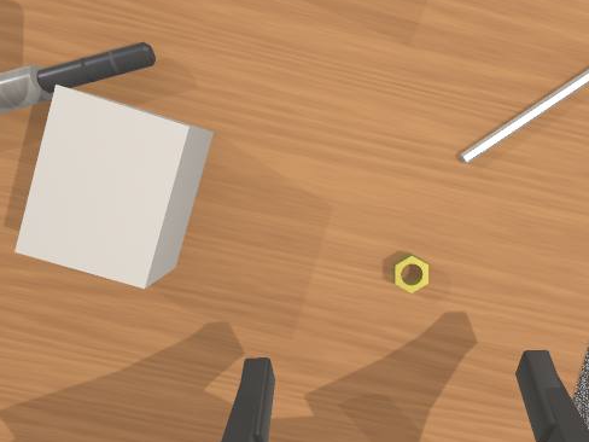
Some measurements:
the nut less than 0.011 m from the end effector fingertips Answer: no
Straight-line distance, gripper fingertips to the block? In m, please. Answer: 0.083 m
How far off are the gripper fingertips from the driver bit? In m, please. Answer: 0.085 m
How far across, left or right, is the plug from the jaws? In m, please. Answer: left by 0.091 m
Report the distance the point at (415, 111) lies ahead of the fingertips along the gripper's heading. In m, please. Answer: 0.054 m
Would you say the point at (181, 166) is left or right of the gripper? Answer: left
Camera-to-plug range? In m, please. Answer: 0.124 m
